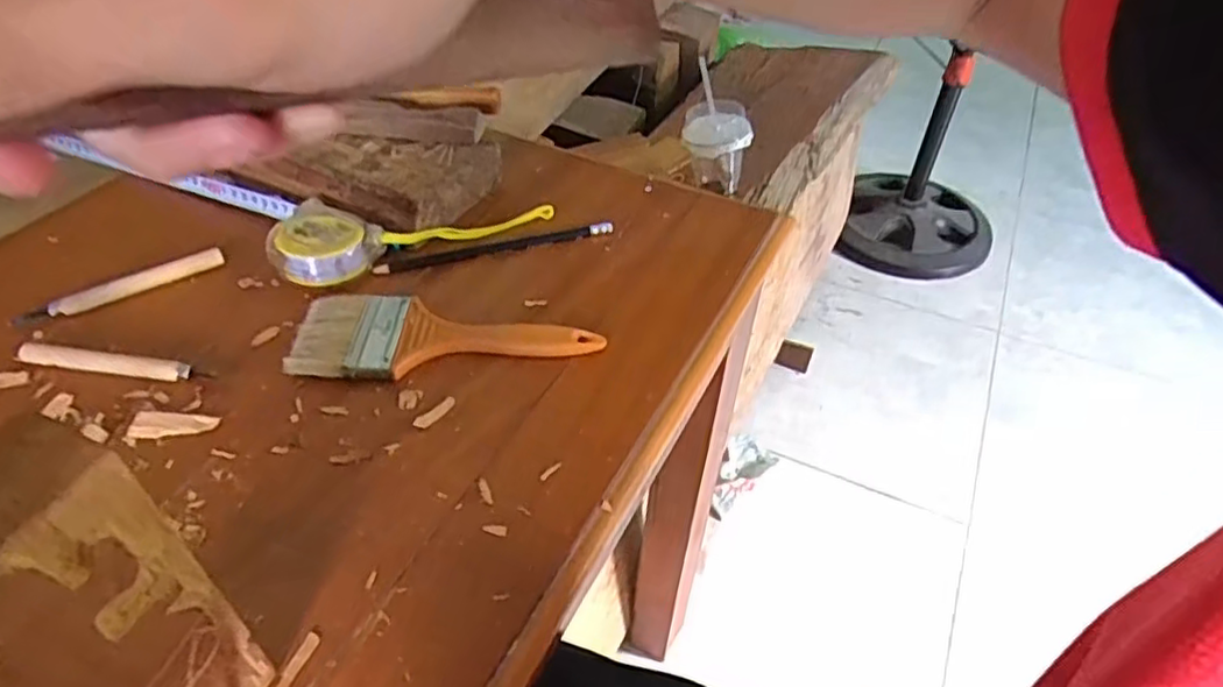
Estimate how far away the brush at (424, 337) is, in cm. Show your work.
Opposite edges: (293, 339), (607, 339)
Physical size parallel to the image plane ≈ 19.7 cm
Size in pixels = 607 - 293 = 314 px
Focal length ≈ 750 px
Distance = focal length * physical size / size in pixels = 750 * 19.7 / 314 = 47.1 cm
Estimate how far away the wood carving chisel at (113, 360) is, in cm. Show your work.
Opposite edges: (17, 350), (213, 376)
Physical size parallel to the image plane ≈ 11.8 cm
Size in pixels = sqrt((213 - 17)^2 + (376 - 350)^2) = 198 px
Distance = focal length * physical size / size in pixels = 750 * 11.8 / 198 = 44.7 cm
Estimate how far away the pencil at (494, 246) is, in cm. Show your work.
Opposite edges: (373, 270), (614, 227)
Physical size parallel to the image plane ≈ 17.8 cm
Size in pixels = sqrt((614 - 373)^2 + (270 - 227)^2) = 245 px
Distance = focal length * physical size / size in pixels = 750 * 17.8 / 245 = 54.5 cm
